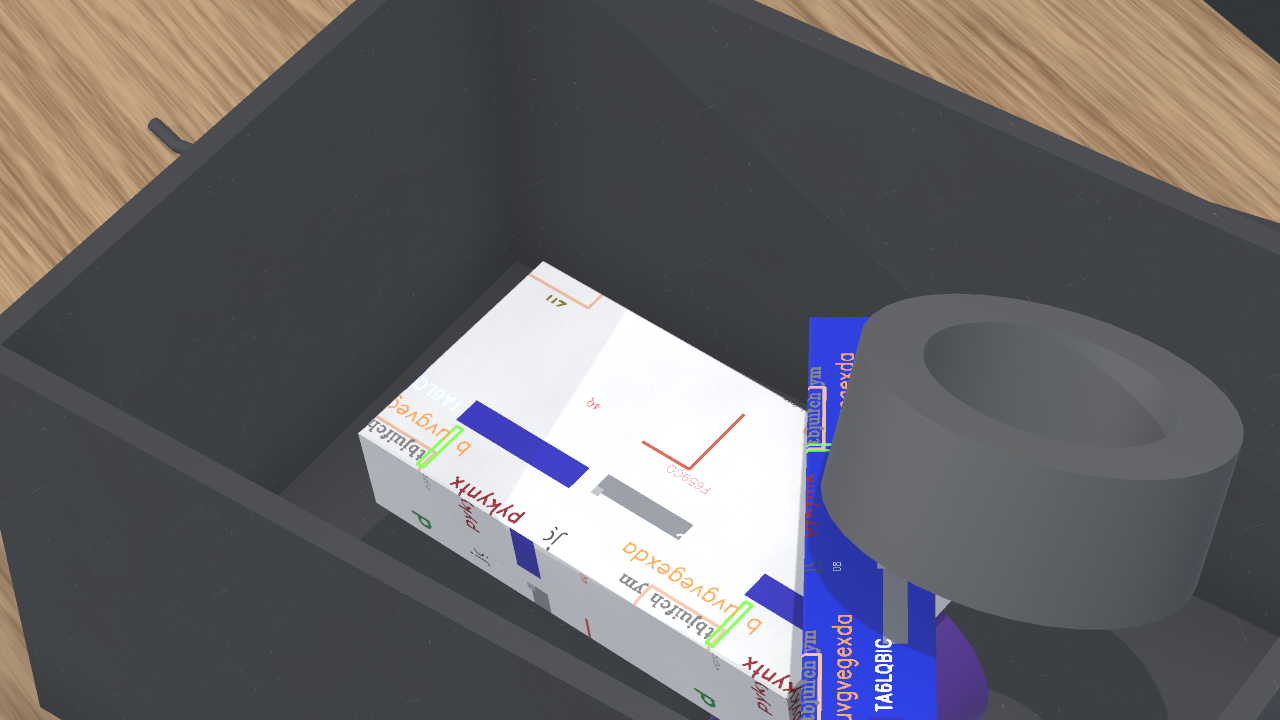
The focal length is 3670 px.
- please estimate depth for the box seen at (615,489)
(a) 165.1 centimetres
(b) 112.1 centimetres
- (b) 112.1 centimetres
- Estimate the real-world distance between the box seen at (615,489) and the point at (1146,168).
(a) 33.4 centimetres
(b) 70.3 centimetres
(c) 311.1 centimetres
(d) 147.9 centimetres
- (a) 33.4 centimetres
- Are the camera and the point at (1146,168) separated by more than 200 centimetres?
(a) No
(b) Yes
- (a) No
